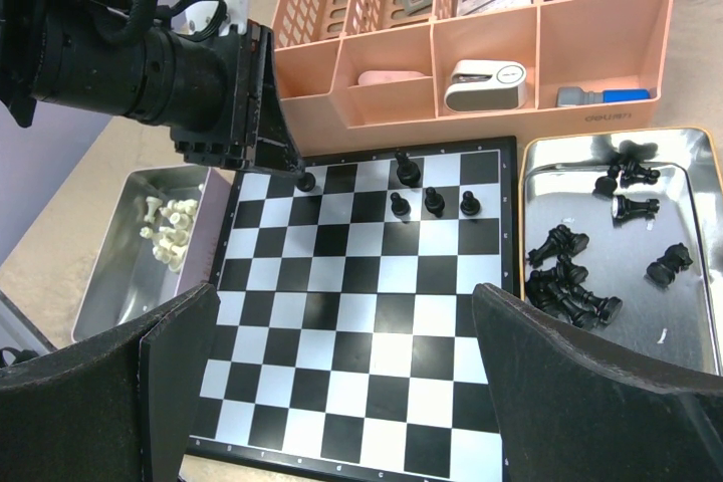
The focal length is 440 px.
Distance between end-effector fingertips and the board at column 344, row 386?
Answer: 20.6 cm
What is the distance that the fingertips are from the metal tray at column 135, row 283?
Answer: 39.5 cm
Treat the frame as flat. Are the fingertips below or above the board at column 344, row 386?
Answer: above
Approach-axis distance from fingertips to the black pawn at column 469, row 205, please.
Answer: 16.3 cm
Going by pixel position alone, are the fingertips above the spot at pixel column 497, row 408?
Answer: yes
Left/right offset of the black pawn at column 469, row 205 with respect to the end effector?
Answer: 9.8 cm to the right
